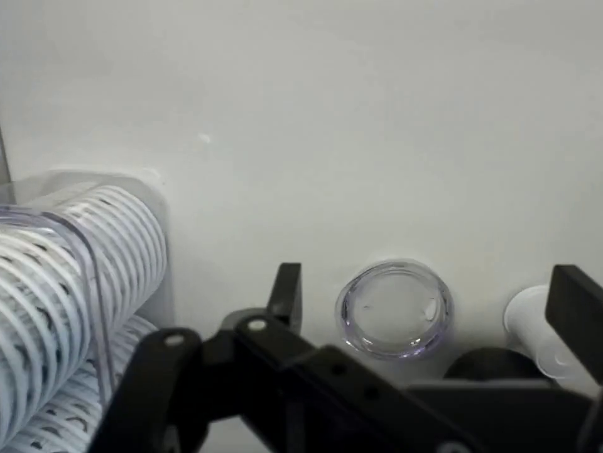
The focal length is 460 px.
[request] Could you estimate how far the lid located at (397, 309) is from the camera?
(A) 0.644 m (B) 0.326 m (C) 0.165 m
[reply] B
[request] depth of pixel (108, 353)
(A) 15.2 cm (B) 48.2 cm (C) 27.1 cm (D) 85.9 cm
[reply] C
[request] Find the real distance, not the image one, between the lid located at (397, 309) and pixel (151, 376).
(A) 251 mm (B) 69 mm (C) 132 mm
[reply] A
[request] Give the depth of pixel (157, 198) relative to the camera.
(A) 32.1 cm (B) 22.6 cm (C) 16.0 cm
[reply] A
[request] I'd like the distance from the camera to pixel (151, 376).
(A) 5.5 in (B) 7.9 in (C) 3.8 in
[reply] C
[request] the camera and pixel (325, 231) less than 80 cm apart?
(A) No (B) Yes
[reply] B
